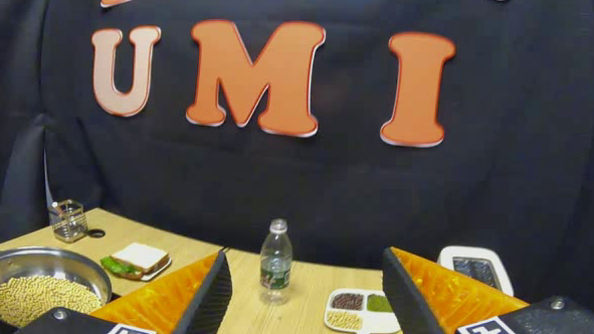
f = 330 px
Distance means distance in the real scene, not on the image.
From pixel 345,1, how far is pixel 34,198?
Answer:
They're about 123.7 centimeters apart.
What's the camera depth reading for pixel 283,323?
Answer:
The camera is 56.8 centimeters from pixel 283,323.
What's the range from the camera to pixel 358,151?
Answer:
Estimated at 77.6 centimeters.
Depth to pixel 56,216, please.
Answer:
About 67.8 centimeters.
